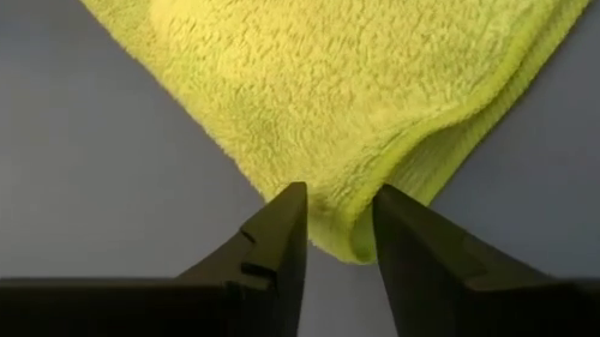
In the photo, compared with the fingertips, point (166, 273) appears lower.
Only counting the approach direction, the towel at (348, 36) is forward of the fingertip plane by 38 mm.
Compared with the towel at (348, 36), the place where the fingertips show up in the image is lower.
